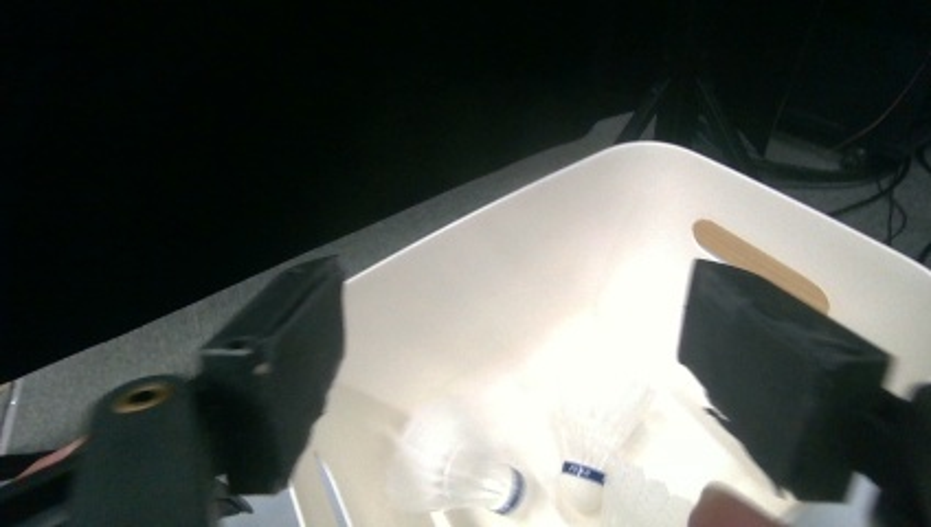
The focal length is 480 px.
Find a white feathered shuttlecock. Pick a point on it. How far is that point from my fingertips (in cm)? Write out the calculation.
Where the fingertips would meet: at (502, 290), depth ≈ 11.2 cm
White feathered shuttlecock: at (602, 409), depth ≈ 32.4 cm
Forward = object depth - fingertip depth = 32.4 - 11.2 = 21.2 cm
Right of the fingertips ≈ 8.5 cm
Down from the fingertips ≈ 9.4 cm
Distance = √(forward² + right² + down²) = √(21.2² + 8.5² + 9.4²) = 24.7 cm
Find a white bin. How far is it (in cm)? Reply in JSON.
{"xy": [554, 271], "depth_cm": 32.8}
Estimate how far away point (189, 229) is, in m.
1.133
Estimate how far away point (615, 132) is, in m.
1.580
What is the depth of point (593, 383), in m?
0.340
